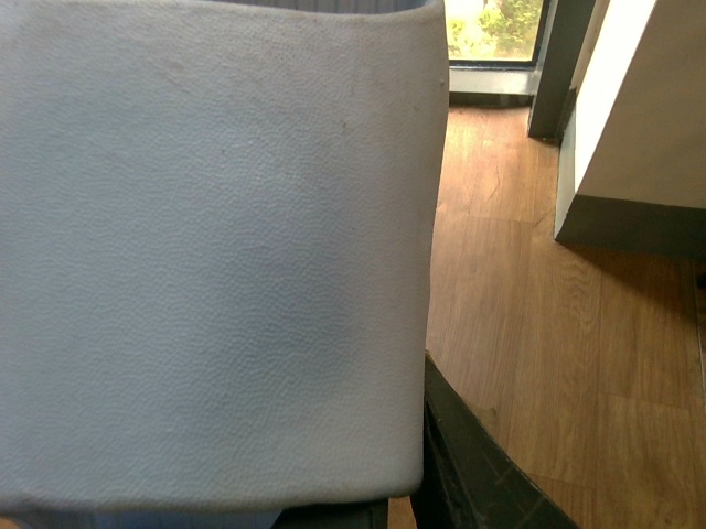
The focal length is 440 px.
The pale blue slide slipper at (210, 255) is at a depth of 2.4 inches.
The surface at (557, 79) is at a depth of 28.6 inches.
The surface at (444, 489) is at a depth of 2.5 inches.
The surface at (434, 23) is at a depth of 2.8 inches.
